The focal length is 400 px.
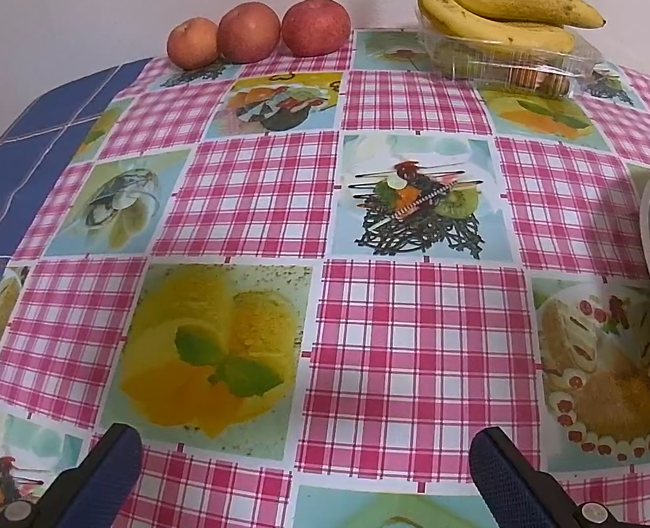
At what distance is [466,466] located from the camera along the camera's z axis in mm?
160

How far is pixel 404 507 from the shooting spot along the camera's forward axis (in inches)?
5.98

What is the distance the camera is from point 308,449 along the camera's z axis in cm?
17.3

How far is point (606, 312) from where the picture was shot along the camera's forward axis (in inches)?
7.74

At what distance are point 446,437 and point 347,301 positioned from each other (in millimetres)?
92

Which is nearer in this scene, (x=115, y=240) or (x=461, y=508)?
(x=461, y=508)

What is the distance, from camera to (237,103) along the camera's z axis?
354 mm

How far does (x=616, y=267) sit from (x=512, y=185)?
95 millimetres

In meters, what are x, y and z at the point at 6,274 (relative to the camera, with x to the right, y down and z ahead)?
(-0.287, 0.000, 0.271)

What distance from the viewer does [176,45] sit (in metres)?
0.407

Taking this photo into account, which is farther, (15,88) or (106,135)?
(15,88)

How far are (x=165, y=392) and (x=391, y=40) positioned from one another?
447 millimetres

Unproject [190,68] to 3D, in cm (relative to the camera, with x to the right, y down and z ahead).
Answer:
(-16.6, -25.4, 43.9)

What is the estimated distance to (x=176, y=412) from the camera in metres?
0.190

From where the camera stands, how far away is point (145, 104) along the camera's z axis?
39.1 centimetres

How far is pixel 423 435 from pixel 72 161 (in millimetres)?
418

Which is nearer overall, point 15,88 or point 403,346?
point 403,346

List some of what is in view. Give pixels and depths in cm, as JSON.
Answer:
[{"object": "counter", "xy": [418, 335], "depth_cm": 20.4}]
